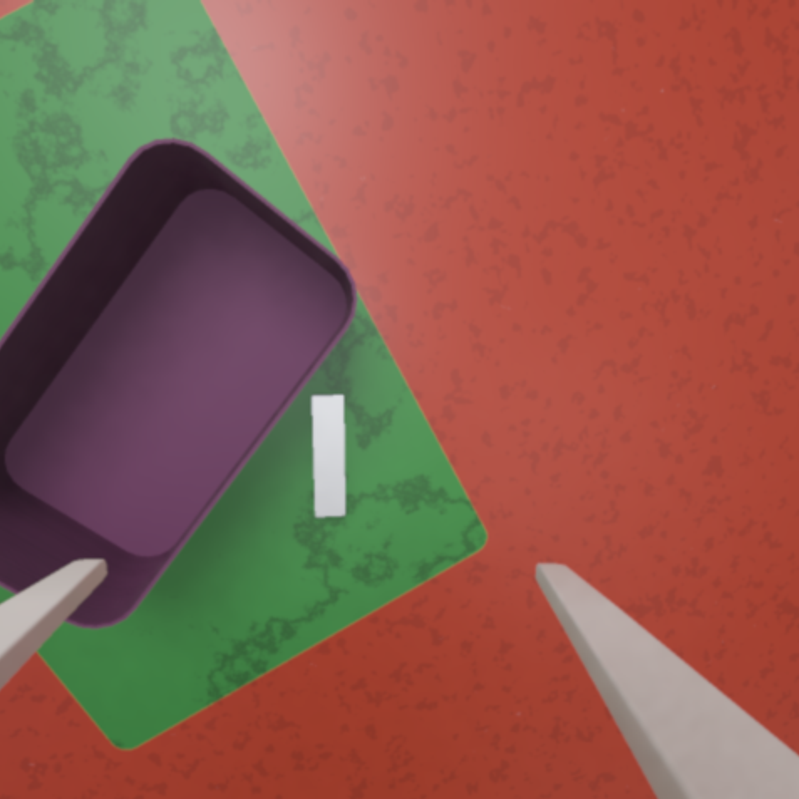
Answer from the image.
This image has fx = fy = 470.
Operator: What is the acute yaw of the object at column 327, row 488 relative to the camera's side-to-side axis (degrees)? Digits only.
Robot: 90
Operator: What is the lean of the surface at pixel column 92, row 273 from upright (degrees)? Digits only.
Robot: 0
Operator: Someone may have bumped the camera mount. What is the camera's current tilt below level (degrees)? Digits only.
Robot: 77
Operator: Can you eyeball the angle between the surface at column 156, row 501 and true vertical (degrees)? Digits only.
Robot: 90
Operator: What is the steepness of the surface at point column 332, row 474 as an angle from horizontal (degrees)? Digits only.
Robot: 0
